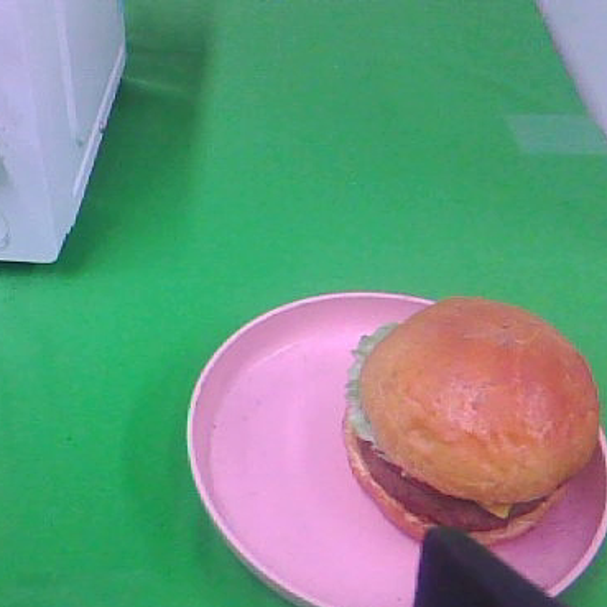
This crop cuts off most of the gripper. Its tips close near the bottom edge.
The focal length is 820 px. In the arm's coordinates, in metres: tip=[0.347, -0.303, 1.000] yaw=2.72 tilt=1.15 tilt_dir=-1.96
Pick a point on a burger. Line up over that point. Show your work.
Burger: pixel (476, 417)
Going straight down, the gripper lands: below the image
Offset right in the image ≈ 0.114 m
Offset up in the image ≈ 0.162 m
Image right, in the arm's axes = (cos(yaw), sin(yaw)) = (cos(2.72), sin(2.72)) = (-0.912, 0.409)
Image up, in the arm's axes = (-sin(yaw), cos(yaw)) = (-0.409, -0.912)
Move = offset right × image right + offset up × image up = 0.114 × (-0.912, 0.409) + 0.162 × (-0.409, -0.912) = (-0.170, -0.101) m
New position = tip + move = (0.347, -0.303) + (-0.170, -0.101) = (0.177, -0.404) m
Distance to move = √((-0.170)² + (-0.101)²) = 0.198 m
Already lined up (within 0.02 m)? 0.198 ≥ 0.02, so no
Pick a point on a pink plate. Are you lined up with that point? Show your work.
Pink plate: pixel (270, 446)
Going straight down, the gripper lands: below the image
Offset right in the image ≈ 0.036 m
Offset up in the image ≈ 0.219 m
Image right, in the arm's axes = (cos(yaw), sin(yaw)) = (cos(2.72), sin(2.72)) = (-0.912, 0.409)
Image up, in the arm's axes = (-sin(yaw), cos(yaw)) = (-0.409, -0.912)
Move = offset right × image right + offset up × image up = 0.036 × (-0.912, 0.409) + 0.219 × (-0.409, -0.912) = (-0.122, -0.185) m
New position = tip + move = (0.347, -0.303) + (-0.122, -0.185) = (0.225, -0.488) m
Distance to move = √((-0.122)² + (-0.185)²) = 0.222 m
Lined up (within 0.02 m)? 0.222 ≥ 0.02, so no
